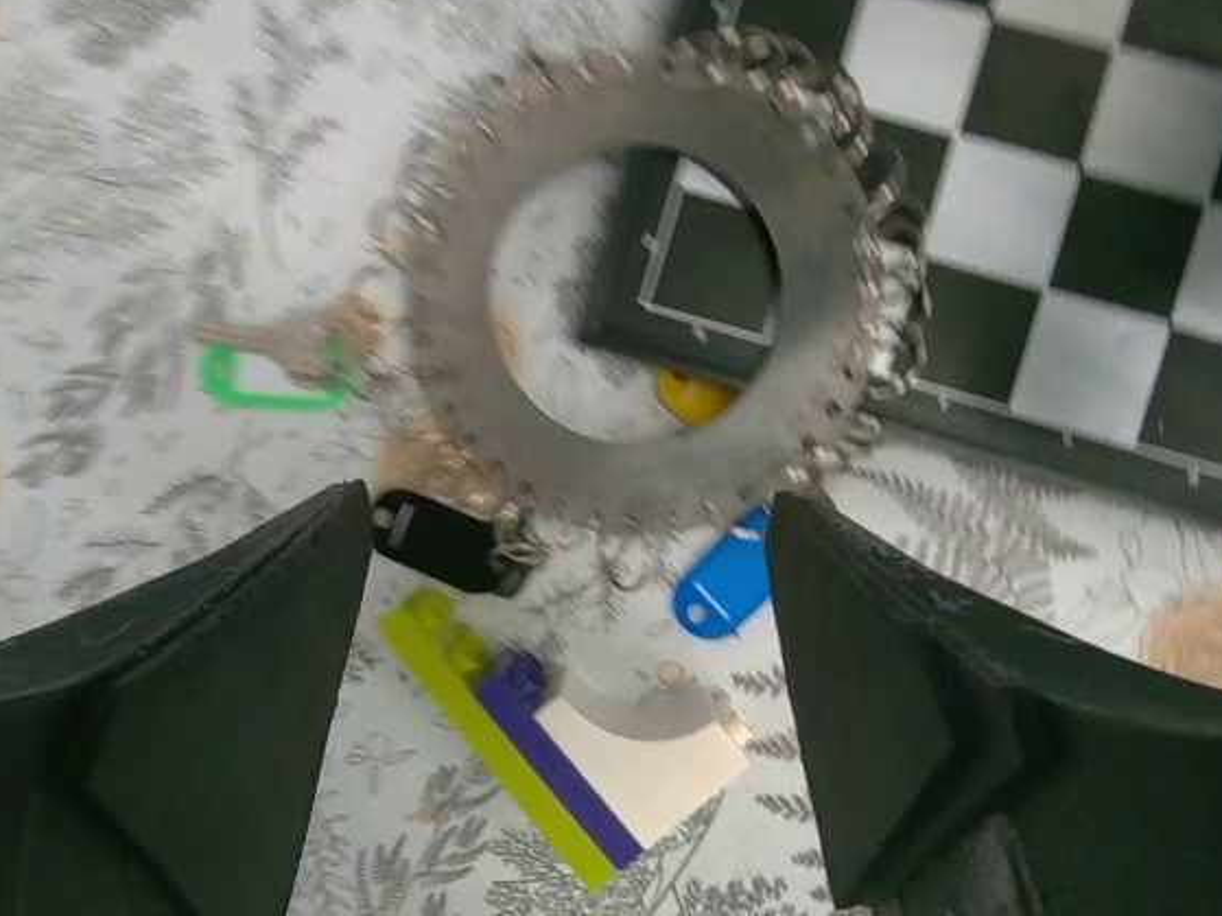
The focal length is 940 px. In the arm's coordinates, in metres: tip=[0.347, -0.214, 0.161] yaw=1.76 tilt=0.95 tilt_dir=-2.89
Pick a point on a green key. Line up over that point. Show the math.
Green key: at (276, 377)
Going straight down, the gripper lands at: (601, 498)
Error right in the picture ≈ -0.104 m
Error up in the picture ≈ 0.037 m
Picture right, in the arm's axes = (cos(yaw), sin(yaw)) = (cos(1.76), sin(1.76)) = (-0.188, 0.982)
Picture up, in the arm's axes = (-sin(yaw), cos(yaw)) = (-0.982, -0.188)
Move = error right × picture right + error up × picture up = -0.104 × (-0.188, 0.982) + 0.037 × (-0.982, -0.188) = (-0.017, -0.109) m
Goal = tip + move = (0.347, -0.214) + (-0.017, -0.109) = (0.330, -0.323) m
Distance to move = √((-0.017)² + (-0.109)²) = 0.110 m
Already lined up (within 0.02 m)? 0.110 ≥ 0.02, so no
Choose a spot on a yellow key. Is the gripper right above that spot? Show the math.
Yellow key: at (696, 398)
Going straight down, the gripper lands at: (601, 498)
Error right in the picture ≈ 0.028 m
Error up in the picture ≈ 0.029 m
Picture right, in the arm's axes = (cos(yaw), sin(yaw)) = (cos(1.76), sin(1.76)) = (-0.188, 0.982)
Picture up, in the arm's axes = (-sin(yaw), cos(yaw)) = (-0.982, -0.188)
Move = error right × picture right + error up × picture up = 0.028 × (-0.188, 0.982) + 0.029 × (-0.982, -0.188) = (-0.034, 0.022) m
Goal = tip + move = (0.347, -0.214) + (-0.034, 0.022) = (0.313, -0.192) m
Distance to move = √((-0.034)² + 0.022²) = 0.040 m
Lined up (within 0.02 m)? 0.040 ≥ 0.02, so no
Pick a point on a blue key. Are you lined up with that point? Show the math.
Blue key: at (724, 584)
Going straight down, the gripper lands at: (601, 498)
Error right in the picture ≈ 0.037 m
Error up in the picture ≈ -0.026 m
Picture right, in the arm's axes = (cos(yaw), sin(yaw)) = (cos(1.76), sin(1.76)) = (-0.188, 0.982)
Picture up, in the arm's axes = (-sin(yaw), cos(yaw)) = (-0.982, -0.188)
Move = error right × picture right + error up × picture up = 0.037 × (-0.188, 0.982) + (-0.026) × (-0.982, -0.188) = (0.019, 0.041) m
Goal = tip + move = (0.347, -0.214) + (0.019, 0.041) = (0.366, -0.173) m
Distance to move = √(0.019² + 0.041²) = 0.045 m
Lined up (within 0.02 m)? 0.045 ≥ 0.02, so no
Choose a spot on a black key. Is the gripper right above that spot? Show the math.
Black key: at (449, 543)
Going straight down, the gripper lands at: (601, 498)
Error right in the picture ≈ -0.048 m
Error up in the picture ≈ -0.014 m
Picture right, in the arm's axes = (cos(yaw), sin(yaw)) = (cos(1.76), sin(1.76)) = (-0.188, 0.982)
Picture up, in the arm's axes = (-sin(yaw), cos(yaw)) = (-0.982, -0.188)
Move = error right × picture right + error up × picture up = -0.048 × (-0.188, 0.982) + (-0.014) × (-0.982, -0.188) = (0.023, -0.045) m
Goal = tip + move = (0.347, -0.214) + (0.023, -0.045) = (0.370, -0.259) m
Distance to move = √(0.023² + (-0.045)²) = 0.051 m
Lined up (within 0.02 m)? 0.051 ≥ 0.02, so no
